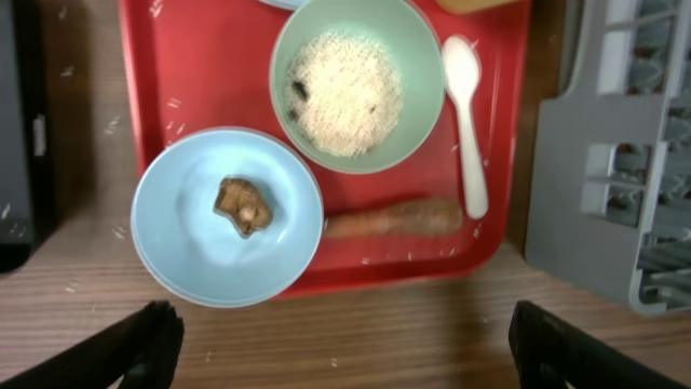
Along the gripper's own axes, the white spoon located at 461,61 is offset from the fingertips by 95 millimeters right, 46 millimeters up and 235 millimeters forward.
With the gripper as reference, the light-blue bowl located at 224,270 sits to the left.
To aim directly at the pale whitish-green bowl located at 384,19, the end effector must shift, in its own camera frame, up.
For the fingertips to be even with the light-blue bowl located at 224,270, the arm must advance 138 millimeters.
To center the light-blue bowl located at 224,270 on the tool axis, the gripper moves 90 millimeters left and 93 millimeters down.
